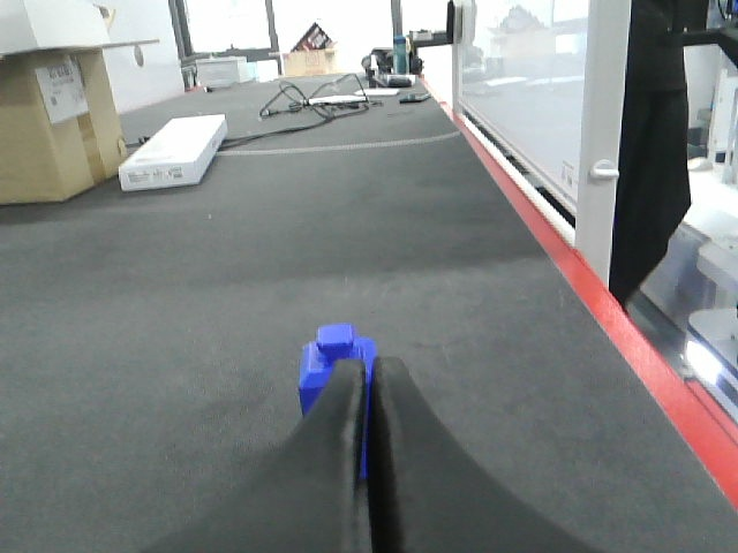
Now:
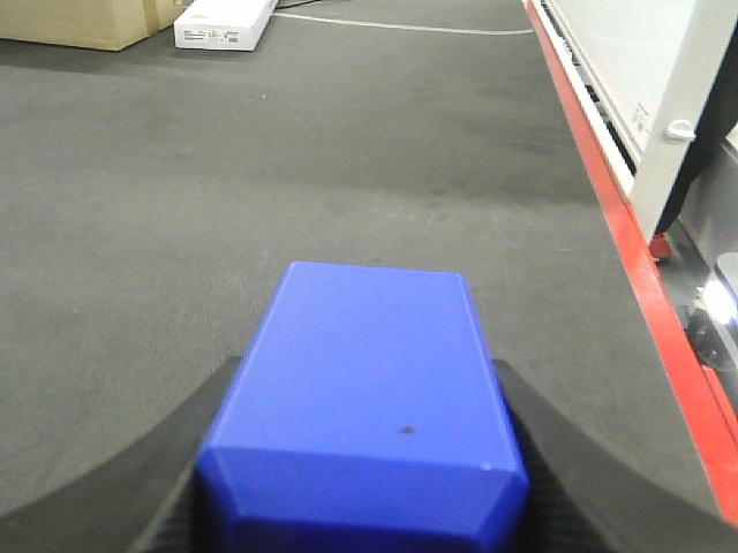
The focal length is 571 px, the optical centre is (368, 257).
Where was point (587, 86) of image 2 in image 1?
[515, 164]
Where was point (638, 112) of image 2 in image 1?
[564, 169]
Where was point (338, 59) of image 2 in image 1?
[281, 178]
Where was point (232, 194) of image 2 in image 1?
[177, 301]
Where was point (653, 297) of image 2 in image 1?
[621, 328]
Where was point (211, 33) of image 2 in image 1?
[155, 172]
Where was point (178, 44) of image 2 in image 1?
[124, 188]
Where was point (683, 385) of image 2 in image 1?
[670, 401]
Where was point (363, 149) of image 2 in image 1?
[311, 244]
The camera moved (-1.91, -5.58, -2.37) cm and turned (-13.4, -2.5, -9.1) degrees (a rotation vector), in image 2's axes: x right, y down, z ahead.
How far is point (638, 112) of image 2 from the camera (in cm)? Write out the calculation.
Match in image 1: (564, 169)
Lens distortion: small
Without the rotation = (564, 169) rotated by (13.4, 2.5, 9.1) degrees = (629, 60)
Parallax in y = 60 - 112 = -52 px
Pixels from centre = 60 - 257 = -197 px
Depth = (focal length * move down - pixels from centre * move ahead) / parallax = (571 * (-5.58) - (-197) * (-2.37)) / (-52) = (-3186.18 - 466.89) / (-52) = -3653.07 / (-52) = 70.3 cm
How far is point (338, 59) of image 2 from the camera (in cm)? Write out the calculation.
Match in image 1: (281, 178)
Lens distortion: small
Without the rotation = (281, 178) rotated by (13.4, 2.5, 9.1) degrees = (327, 24)
Parallax in y = 24 - 59 = -35 px
Pixels from centre = 24 - 257 = -233 px
Depth = (focal length * move down - pixels from centre * move ahead) / parallax = (571 * (-5.58) - (-233) * (-2.37)) / (-35) = (-3186.18 - 552.21) / (-35) = -3738.39 / (-35) = 106.8 cm
